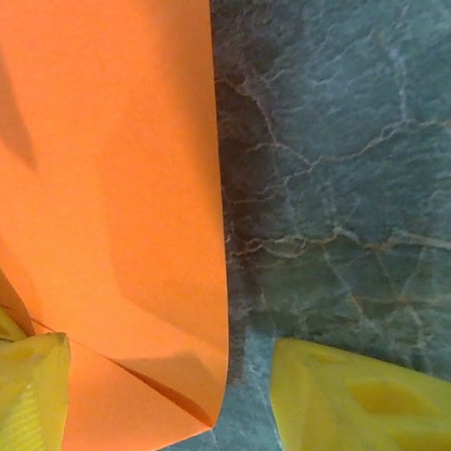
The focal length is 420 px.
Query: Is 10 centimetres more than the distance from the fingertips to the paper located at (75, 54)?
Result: yes
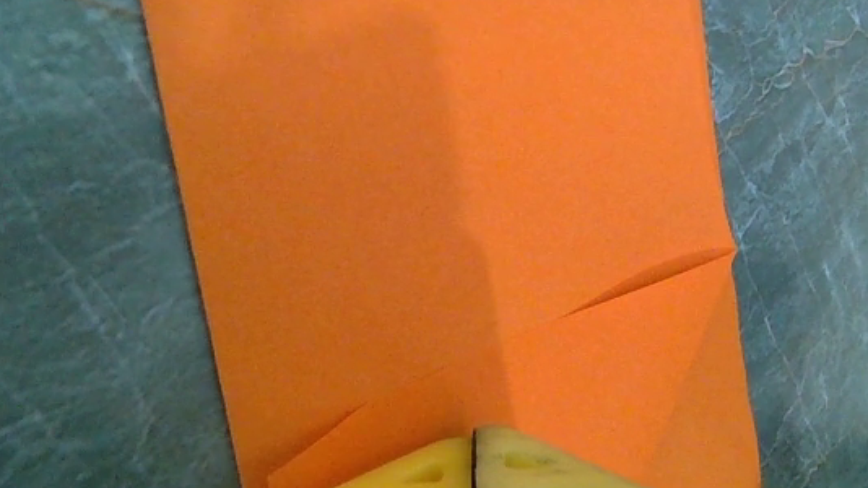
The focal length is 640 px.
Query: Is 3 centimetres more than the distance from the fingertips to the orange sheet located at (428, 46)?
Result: no
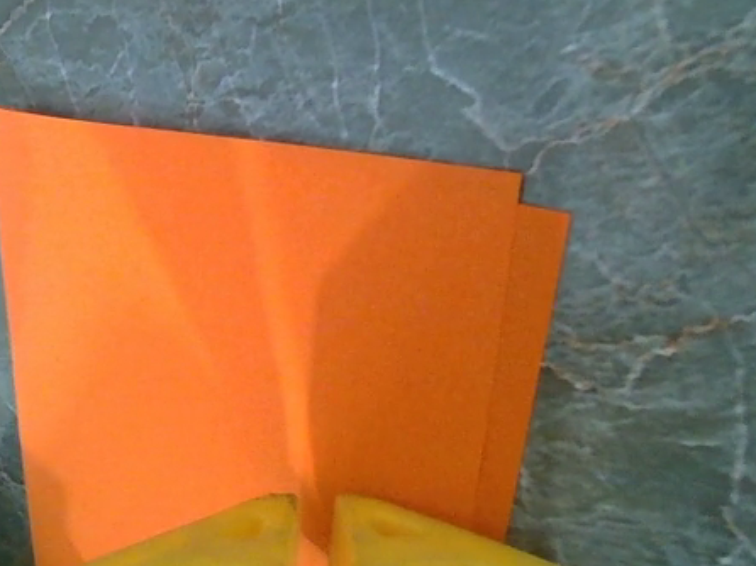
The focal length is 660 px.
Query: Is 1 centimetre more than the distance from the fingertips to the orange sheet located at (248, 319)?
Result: no
